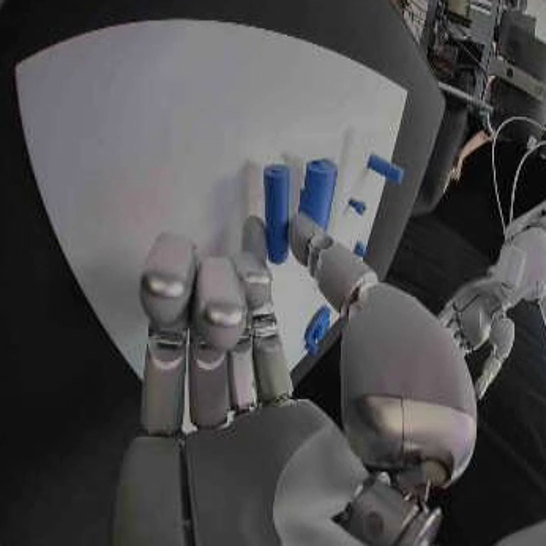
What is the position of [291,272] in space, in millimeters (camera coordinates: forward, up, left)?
(222, 0, -19)

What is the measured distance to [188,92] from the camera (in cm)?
8.5

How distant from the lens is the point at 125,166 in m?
0.08

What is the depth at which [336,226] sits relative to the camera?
24.2 cm

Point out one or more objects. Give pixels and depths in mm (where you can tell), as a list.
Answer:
- blue cylinder [276, 191]
- blue block [317, 191]: 145 mm

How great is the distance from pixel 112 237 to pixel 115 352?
0.07 m

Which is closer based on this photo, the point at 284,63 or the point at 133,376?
the point at 284,63

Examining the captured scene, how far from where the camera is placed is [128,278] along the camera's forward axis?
106mm

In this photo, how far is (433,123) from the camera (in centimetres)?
39.0

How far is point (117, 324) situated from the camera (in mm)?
111

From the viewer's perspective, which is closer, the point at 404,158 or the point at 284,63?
the point at 284,63

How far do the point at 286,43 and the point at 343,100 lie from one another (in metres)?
0.08

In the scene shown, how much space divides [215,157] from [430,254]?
2214 millimetres

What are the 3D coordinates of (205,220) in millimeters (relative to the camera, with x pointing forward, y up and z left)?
(127, 26, 42)

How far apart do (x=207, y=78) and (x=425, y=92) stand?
0.41 metres

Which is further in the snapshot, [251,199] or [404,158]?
[404,158]

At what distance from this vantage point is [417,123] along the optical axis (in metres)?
0.31

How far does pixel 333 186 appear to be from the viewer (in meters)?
0.15
